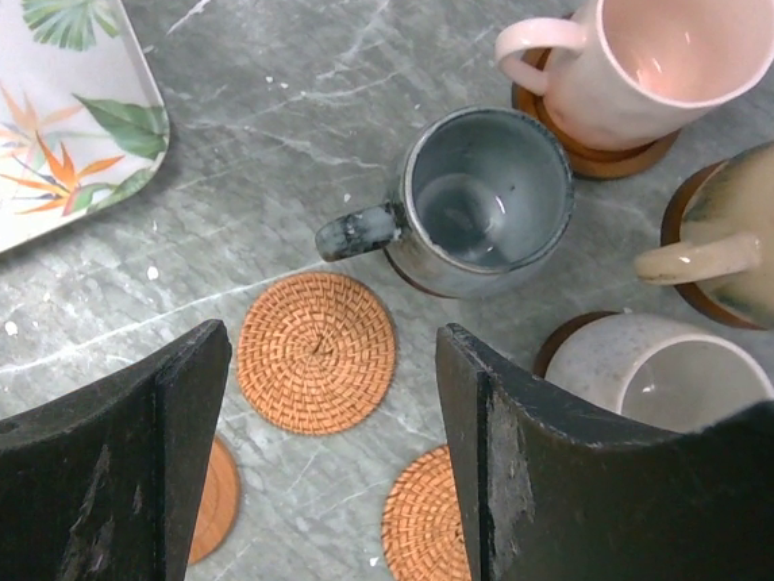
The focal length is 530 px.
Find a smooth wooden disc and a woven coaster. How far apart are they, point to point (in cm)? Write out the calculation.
Smooth wooden disc: at (220, 501), depth ≈ 31.5 cm
Woven coaster: at (316, 351), depth ≈ 32.4 cm
Gap in the image plane ≈ 10.5 cm
Depth gap = 32.4 − 31.5 = 0.9 cm
Distance = √(gap in the image plane² + depth gap²) = √(10.5² + 0.9²) = 10.5 cm
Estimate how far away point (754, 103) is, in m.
0.35
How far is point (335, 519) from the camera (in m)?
0.32
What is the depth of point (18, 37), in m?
0.34
